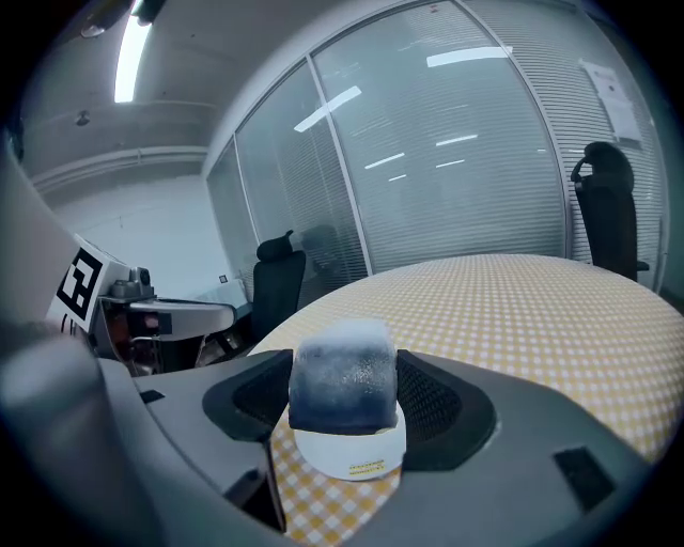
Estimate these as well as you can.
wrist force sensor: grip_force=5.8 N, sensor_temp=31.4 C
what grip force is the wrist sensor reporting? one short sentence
The grip force reads 5.8 N.

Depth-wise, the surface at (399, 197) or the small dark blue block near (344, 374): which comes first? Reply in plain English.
It looks like the small dark blue block near (344, 374) is nearer.

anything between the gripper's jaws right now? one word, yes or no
Yes

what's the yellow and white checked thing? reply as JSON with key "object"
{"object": "tablecloth"}

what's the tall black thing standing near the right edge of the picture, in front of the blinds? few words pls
a black office chair

